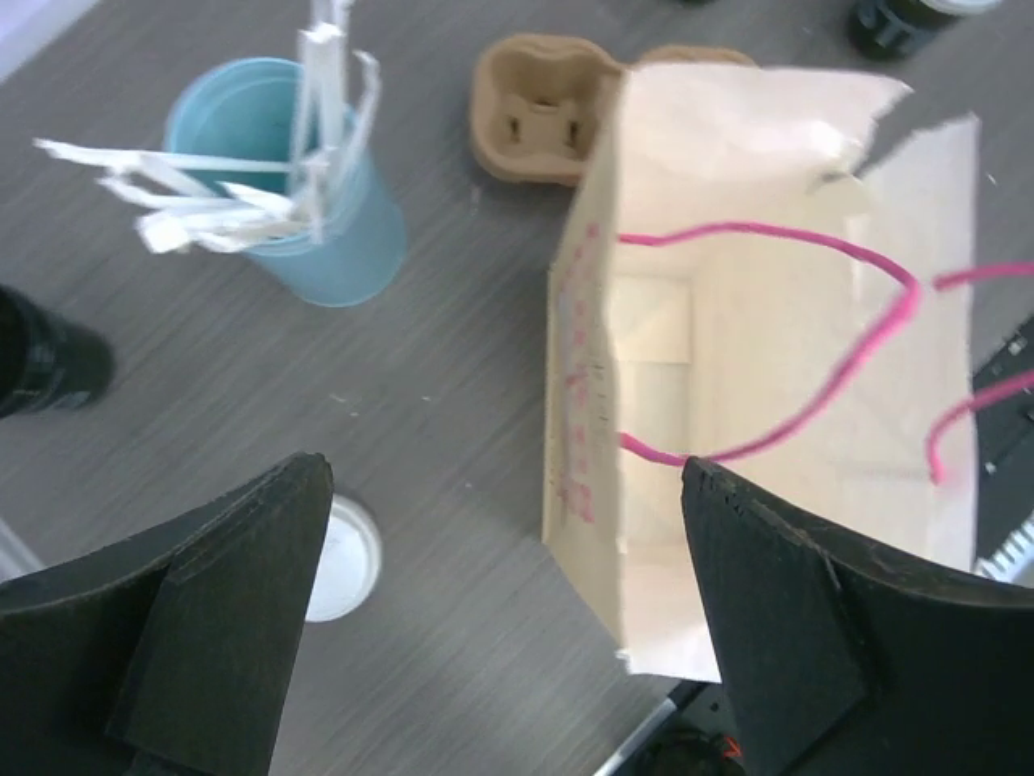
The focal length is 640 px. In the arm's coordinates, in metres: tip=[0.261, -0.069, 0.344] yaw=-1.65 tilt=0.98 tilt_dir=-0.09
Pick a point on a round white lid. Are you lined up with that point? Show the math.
Round white lid: pixel (349, 558)
Spot straight below the gripper: (505, 461)
Error right in the image ≈ -0.110 m
Error up in the image ≈ -0.068 m
Image right, in the arm's axes = (cos(yaw), sin(yaw)) = (cos(-1.65), sin(-1.65)) = (-0.079, -0.997)
Image up, in the arm's axes = (-sin(yaw), cos(yaw)) = (0.997, -0.079)
Move = error right · image right + error up · image up = -0.110 · (-0.079, -0.997) + (-0.068) · (0.997, -0.079) = (-0.059, 0.115) m
Target = tip + move = (0.261, -0.069) + (-0.059, 0.115) = (0.202, 0.046) m
Distance to move = √((-0.059)² + 0.115²) = 0.129 m
Lined up (within 0.02 m)? 0.129 ≥ 0.02, so no
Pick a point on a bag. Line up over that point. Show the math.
Bag: pixel (690, 346)
Spot straight below the gripper: (505, 461)
Error right in the image ≈ 0.139 m
Error up in the image ≈ 0.084 m
Image right, in the arm's axes = (cos(yaw), sin(yaw)) = (cos(-1.65), sin(-1.65)) = (-0.079, -0.997)
Image up, in the arm's axes = (-sin(yaw), cos(yaw)) = (0.997, -0.079)
Move = error right · image right + error up · image up = 0.139 · (-0.079, -0.997) + 0.084 · (0.997, -0.079) = (0.073, -0.145) m
Target = tip + move = (0.261, -0.069) + (0.073, -0.145) = (0.334, -0.214) m
Distance to move = √(0.073² + (-0.145)²) = 0.162 m
Lined up to begin with (within 0.02 m)? 0.162 ≥ 0.02, so no
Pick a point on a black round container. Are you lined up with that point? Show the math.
Black round container: pixel (55, 364)
Spot straight below the gripper: (505, 461)
Error right in the image ≈ -0.285 m
Error up in the image ≈ 0.062 m
Image right, in the arm's axes = (cos(yaw), sin(yaw)) = (cos(-1.65), sin(-1.65)) = (-0.079, -0.997)
Image up, in the arm's axes = (-sin(yaw), cos(yaw)) = (0.997, -0.079)
Move = error right · image right + error up · image up = -0.285 · (-0.079, -0.997) + 0.062 · (0.997, -0.079) = (0.084, 0.279) m
Target = tip + move = (0.261, -0.069) + (0.084, 0.279) = (0.345, 0.210) m
Distance to move = √(0.084² + 0.279²) = 0.291 m
Lined up (within 0.02 m)? 0.291 ≥ 0.02, so no
